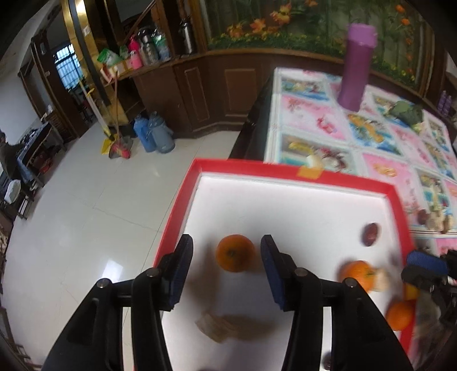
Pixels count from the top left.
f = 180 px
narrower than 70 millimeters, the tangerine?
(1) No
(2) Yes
2
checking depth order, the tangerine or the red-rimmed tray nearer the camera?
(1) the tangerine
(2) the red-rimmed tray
1
